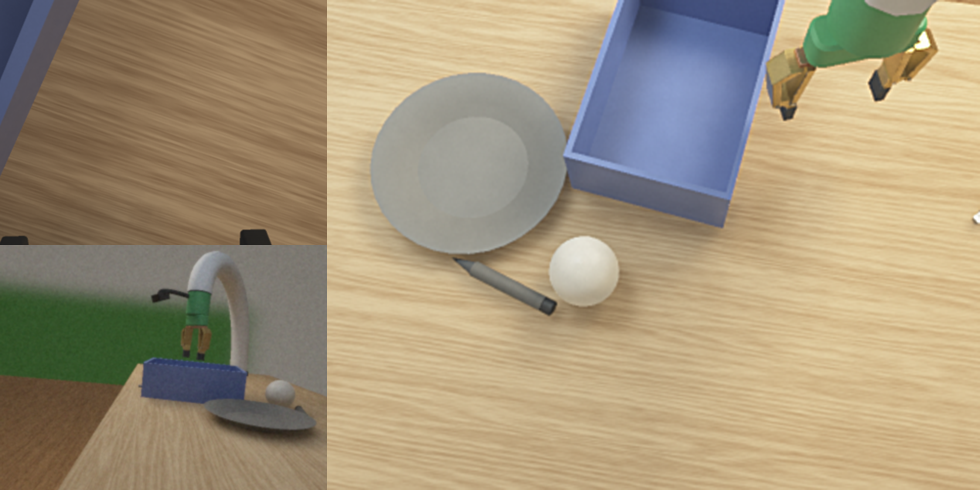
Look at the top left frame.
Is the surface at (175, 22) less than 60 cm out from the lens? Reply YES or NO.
YES
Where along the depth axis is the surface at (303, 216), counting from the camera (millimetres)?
That's 279 mm.
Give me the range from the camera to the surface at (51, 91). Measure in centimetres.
Approximately 25.1 cm.
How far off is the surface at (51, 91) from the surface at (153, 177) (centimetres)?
About 7.3 cm apart.
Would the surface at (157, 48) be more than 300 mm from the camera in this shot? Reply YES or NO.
NO
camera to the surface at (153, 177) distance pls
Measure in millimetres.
269 mm from the camera.
